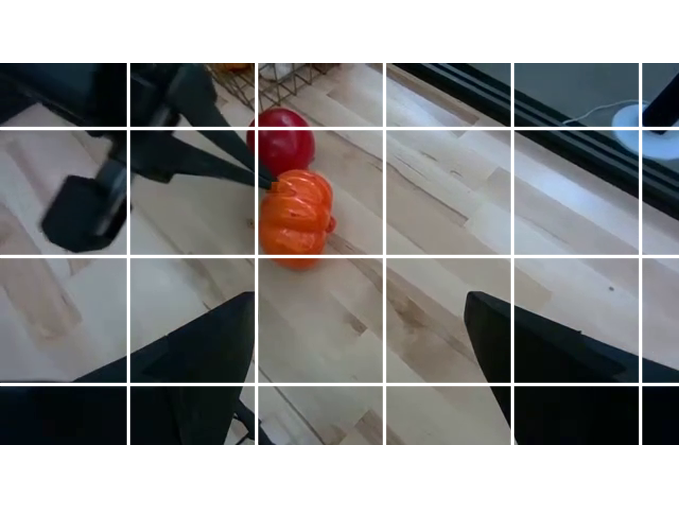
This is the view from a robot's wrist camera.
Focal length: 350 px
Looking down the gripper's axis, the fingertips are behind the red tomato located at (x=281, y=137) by 9.7 inches.
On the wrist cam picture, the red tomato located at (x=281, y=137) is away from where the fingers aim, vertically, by 1.6 inches up.
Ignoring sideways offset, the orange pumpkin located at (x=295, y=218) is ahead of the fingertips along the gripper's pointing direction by 6.6 inches.
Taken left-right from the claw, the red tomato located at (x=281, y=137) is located 2.5 inches to the left.
